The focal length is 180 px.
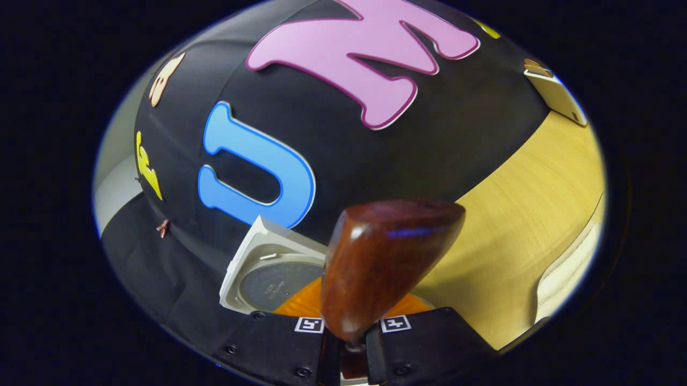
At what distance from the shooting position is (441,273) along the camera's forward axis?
0.349 metres

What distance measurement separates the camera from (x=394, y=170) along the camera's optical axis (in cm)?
31.4

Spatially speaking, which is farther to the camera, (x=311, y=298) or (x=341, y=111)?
(x=341, y=111)

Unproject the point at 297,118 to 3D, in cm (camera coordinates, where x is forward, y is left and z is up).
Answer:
(24.1, 7.5, 14.5)

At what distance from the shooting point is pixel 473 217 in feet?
1.179

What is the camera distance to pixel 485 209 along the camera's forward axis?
0.331 metres

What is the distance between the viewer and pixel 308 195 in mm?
346

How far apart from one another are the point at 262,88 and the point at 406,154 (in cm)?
28.3

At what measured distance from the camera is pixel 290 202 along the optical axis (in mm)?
354

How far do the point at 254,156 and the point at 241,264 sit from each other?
0.212 meters

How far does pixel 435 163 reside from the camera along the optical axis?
0.305 meters

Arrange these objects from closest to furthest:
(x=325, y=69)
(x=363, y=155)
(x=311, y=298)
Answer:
(x=311, y=298) < (x=325, y=69) < (x=363, y=155)

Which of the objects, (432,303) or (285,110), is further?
(432,303)

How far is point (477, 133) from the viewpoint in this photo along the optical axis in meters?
0.252

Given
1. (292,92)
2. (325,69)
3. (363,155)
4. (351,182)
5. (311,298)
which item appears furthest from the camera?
(351,182)

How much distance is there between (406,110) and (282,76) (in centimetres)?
20.6

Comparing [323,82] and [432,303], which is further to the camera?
[432,303]

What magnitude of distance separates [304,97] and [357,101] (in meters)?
0.082

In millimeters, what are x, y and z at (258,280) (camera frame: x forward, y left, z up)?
(210, 129, -141)

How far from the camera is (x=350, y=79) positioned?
194mm

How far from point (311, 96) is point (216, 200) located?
359 millimetres

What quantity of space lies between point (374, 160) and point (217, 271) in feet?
2.842

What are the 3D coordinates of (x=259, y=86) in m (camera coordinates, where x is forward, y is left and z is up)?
(0.196, 0.137, 0.206)
